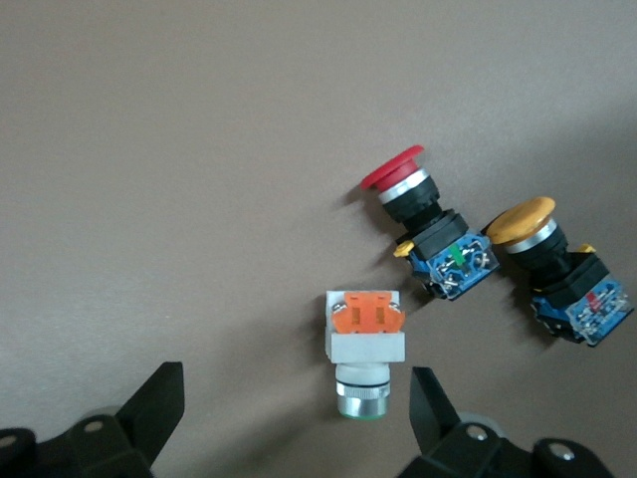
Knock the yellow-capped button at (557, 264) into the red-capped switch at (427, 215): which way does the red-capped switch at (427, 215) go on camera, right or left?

left

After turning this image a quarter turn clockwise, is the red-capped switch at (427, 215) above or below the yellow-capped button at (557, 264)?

above

